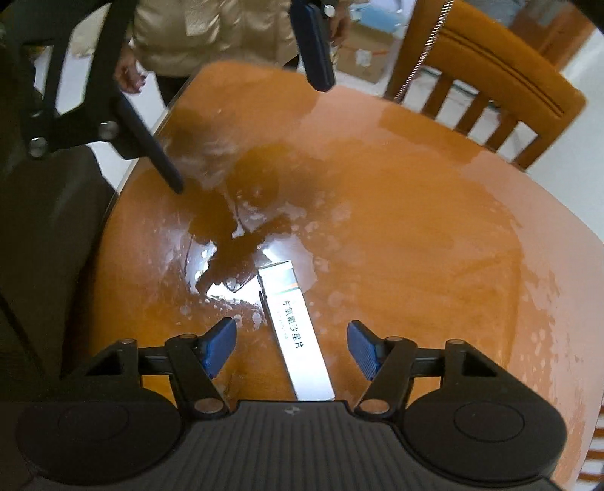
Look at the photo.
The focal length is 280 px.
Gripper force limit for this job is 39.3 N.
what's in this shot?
A slim white box with Chinese print lies on a wet wooden table, with black gripper fingers around it, another black gripper at the upper left and a wooden chair behind.
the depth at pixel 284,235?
around 0.229 m
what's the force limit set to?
39.3 N
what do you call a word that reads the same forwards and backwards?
a palindrome
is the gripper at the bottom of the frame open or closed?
open
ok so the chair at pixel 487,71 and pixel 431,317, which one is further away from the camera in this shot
the chair at pixel 487,71
